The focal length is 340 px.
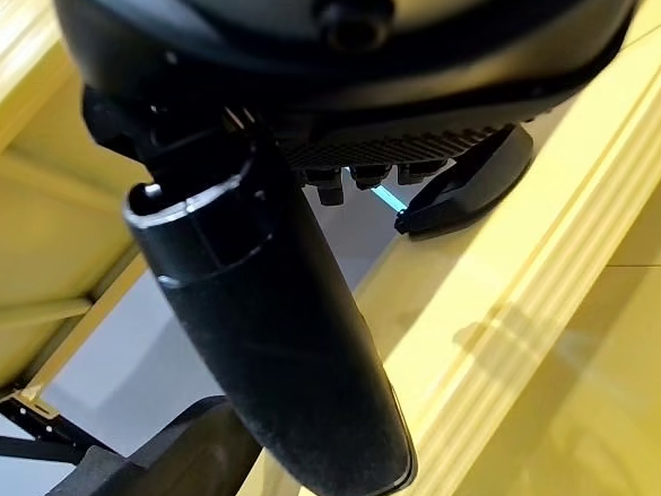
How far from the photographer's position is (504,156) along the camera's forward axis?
1.164ft

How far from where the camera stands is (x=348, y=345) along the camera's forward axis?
0.066m

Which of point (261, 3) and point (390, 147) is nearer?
point (261, 3)

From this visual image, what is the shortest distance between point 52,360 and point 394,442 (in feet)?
2.466

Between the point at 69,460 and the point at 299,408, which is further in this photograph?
the point at 69,460

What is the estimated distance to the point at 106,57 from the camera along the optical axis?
4.7 cm

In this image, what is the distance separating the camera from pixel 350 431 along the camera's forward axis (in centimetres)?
7.0

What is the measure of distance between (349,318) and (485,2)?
0.052m

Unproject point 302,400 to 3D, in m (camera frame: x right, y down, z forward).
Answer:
(-0.006, 0.029, 0.065)

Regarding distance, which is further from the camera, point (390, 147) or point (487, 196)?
point (487, 196)

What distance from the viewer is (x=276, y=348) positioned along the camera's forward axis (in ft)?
0.199

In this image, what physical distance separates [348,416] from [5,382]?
774 mm

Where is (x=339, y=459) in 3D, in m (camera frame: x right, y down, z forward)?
(0.002, 0.044, 0.071)

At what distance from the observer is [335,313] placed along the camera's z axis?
6.4 centimetres

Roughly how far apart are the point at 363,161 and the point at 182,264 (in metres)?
0.044

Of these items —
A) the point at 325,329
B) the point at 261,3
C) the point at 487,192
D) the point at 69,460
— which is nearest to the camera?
the point at 261,3

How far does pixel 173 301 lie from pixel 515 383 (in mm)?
242

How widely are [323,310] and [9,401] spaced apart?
0.799 meters

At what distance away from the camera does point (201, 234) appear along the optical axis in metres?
0.053

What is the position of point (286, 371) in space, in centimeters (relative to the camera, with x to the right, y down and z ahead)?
(-0.8, 2.3, 6.3)

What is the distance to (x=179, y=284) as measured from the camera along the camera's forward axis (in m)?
0.056

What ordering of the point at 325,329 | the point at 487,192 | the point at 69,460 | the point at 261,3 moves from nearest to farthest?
the point at 261,3, the point at 325,329, the point at 487,192, the point at 69,460

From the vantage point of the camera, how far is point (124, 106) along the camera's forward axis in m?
0.053
